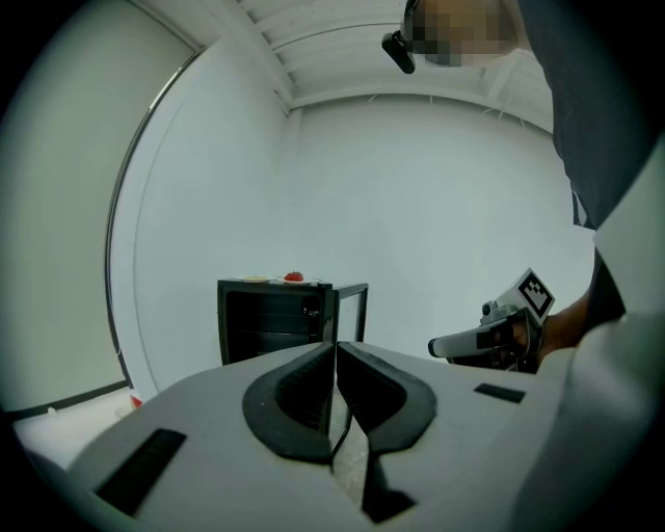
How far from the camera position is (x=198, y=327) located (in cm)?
66.0

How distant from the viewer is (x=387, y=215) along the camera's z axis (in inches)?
44.64

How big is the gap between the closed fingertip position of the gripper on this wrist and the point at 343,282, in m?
1.077

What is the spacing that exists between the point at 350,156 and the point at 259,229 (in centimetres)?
97.8

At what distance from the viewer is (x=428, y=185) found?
1.081 m

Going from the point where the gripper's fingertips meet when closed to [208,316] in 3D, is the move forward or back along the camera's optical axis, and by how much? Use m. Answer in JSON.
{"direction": "forward", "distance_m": 0.616}

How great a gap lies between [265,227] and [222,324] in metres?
0.915

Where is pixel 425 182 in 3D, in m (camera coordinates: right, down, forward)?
(0.730, -0.668, 1.085)

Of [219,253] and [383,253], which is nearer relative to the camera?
[219,253]

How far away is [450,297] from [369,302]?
25.13 inches

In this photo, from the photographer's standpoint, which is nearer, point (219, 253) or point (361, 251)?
point (219, 253)

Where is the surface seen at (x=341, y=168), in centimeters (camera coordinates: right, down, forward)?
(4.9, -80.8, 120.0)

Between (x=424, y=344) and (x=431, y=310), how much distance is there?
0.281 m

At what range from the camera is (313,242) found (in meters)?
1.228

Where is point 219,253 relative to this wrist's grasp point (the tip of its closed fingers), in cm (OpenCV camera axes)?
(-70.1, -12.2, 70.3)

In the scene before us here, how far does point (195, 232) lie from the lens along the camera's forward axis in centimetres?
66.1

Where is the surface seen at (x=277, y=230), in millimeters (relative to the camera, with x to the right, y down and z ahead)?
(-491, -293, 1276)

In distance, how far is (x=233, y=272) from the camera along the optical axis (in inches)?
35.81

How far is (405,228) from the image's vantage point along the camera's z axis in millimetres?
1108

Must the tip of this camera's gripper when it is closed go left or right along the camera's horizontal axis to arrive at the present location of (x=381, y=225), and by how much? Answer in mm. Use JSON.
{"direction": "right", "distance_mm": 343}

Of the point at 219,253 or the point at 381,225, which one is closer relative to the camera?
the point at 219,253

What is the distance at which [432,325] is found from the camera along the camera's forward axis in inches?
41.25

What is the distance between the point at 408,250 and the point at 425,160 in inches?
32.25

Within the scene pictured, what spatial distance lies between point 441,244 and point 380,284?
0.560m

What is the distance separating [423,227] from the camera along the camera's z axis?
3.561 feet
